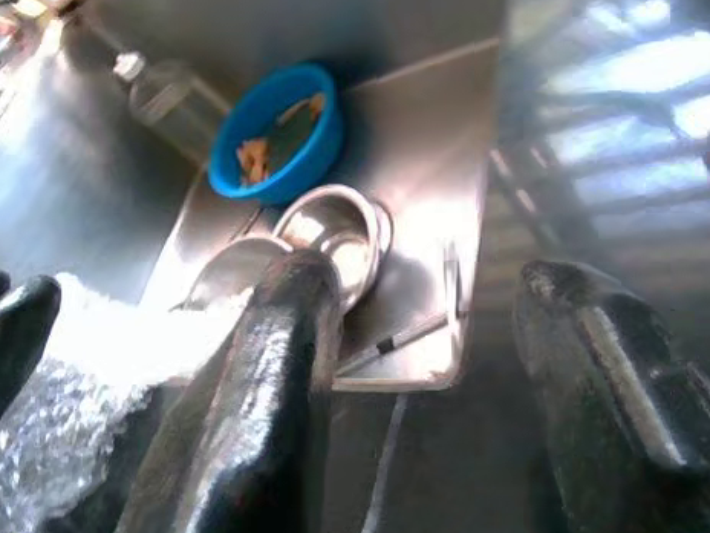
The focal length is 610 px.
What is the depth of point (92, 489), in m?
0.201
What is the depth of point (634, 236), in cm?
14.5
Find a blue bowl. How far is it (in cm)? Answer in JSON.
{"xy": [289, 85], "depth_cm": 64.2}
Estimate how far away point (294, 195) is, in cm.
58.9
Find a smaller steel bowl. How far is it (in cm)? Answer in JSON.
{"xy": [334, 221], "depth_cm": 52.6}
